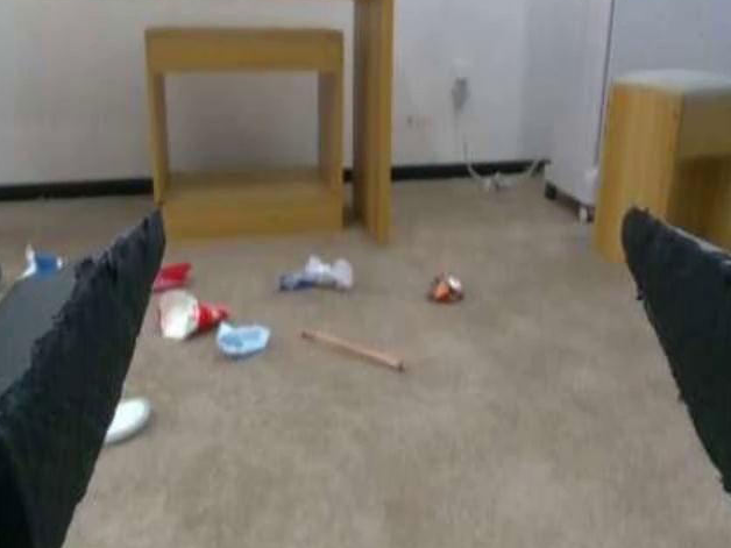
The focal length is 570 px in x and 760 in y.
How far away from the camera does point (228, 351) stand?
1.15 meters

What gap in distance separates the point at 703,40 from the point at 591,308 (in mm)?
991

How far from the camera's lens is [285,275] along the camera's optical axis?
1.45 meters

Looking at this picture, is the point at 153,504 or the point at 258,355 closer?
the point at 153,504

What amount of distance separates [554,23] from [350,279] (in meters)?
1.48

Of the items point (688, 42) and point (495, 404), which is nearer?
point (495, 404)

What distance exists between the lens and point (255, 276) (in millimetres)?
1512

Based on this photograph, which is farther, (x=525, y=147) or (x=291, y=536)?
(x=525, y=147)

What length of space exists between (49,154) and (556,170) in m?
1.89

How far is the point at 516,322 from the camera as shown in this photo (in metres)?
1.34

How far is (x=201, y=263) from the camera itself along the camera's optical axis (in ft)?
5.16

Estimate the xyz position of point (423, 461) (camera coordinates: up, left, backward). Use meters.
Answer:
(-0.231, -0.094, -0.935)

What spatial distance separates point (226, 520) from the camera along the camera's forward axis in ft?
2.67

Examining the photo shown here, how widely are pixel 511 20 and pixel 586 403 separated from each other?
157.5cm

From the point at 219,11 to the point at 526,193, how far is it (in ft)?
4.30

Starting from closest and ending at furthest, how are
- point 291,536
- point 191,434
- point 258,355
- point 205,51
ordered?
point 291,536 < point 191,434 < point 258,355 < point 205,51

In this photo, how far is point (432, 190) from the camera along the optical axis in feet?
7.36

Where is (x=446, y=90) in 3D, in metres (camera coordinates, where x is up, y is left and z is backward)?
(0.578, -0.336, -2.310)

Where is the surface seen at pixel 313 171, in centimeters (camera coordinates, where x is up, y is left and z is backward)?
(28.6, 19.3, -205.0)

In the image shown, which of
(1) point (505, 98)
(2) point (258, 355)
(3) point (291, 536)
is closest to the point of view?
(3) point (291, 536)

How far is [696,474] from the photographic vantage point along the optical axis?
0.93 meters

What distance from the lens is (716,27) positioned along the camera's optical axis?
187.8 centimetres

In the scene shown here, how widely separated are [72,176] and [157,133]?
2.035 ft
